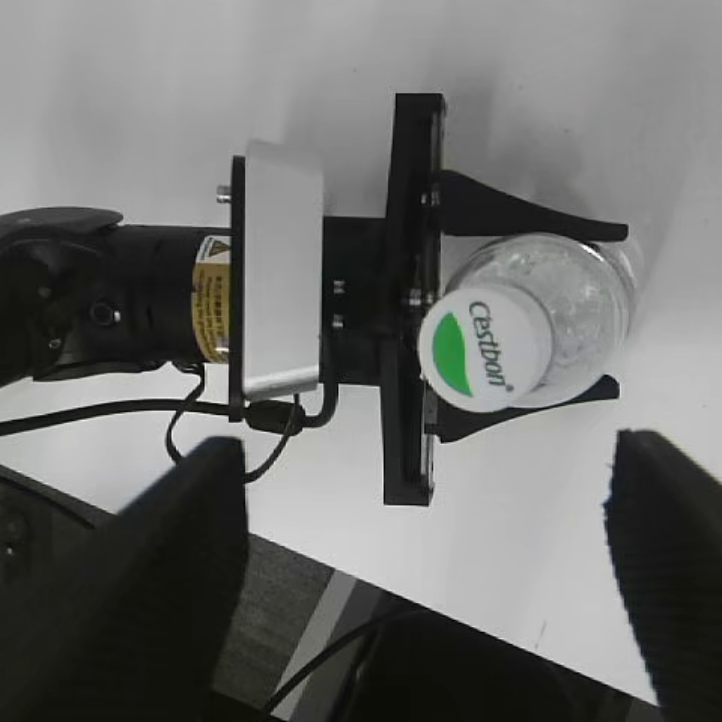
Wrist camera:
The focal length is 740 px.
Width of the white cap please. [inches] 1.3 inches
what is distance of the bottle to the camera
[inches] 6.8 inches
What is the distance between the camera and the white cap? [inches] 6.9 inches
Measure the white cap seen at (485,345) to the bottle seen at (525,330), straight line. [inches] 0.4 inches
